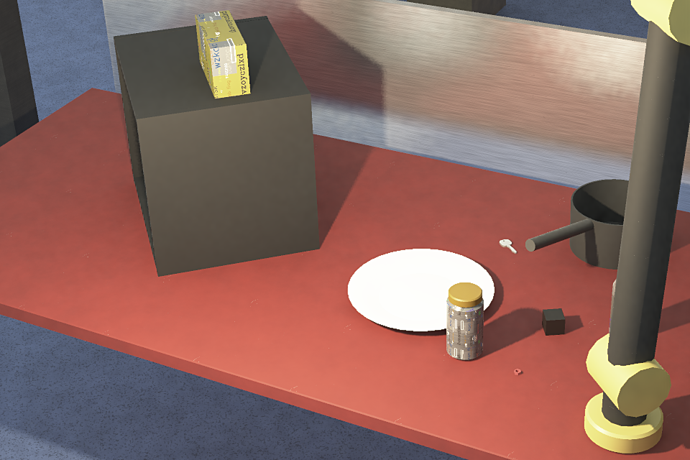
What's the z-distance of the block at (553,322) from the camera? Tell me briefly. The camera depth at the block at (553,322) is 7 feet.
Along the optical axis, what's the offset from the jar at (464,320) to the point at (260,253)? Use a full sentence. The range offset of the point at (260,253) beyond the jar at (464,320) is 1 foot.
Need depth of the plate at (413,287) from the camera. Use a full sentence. By my estimate, the plate at (413,287) is 8 feet from the camera.
